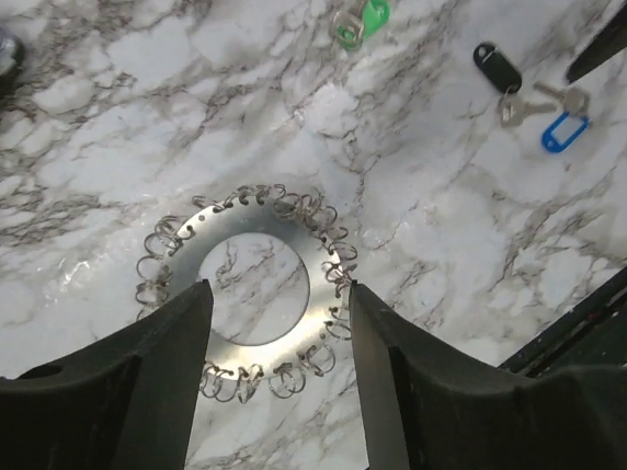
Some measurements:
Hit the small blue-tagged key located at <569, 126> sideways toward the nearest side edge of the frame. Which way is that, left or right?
right
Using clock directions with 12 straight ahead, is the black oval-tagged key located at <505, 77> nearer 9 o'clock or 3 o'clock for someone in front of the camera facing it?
9 o'clock
